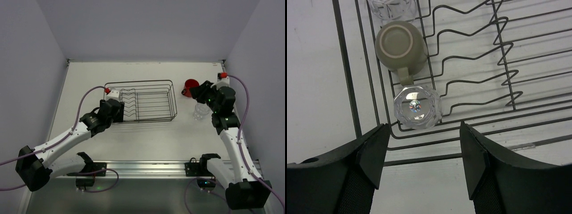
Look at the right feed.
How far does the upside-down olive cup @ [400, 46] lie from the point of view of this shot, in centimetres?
20.7 centimetres
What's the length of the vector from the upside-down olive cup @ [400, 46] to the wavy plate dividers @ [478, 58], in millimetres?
133 millimetres
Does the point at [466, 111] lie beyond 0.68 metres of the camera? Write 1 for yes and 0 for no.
0
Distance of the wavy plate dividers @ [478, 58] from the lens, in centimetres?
27.8 centimetres
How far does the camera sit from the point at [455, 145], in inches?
11.1 inches
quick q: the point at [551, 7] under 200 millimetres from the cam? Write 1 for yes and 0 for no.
0
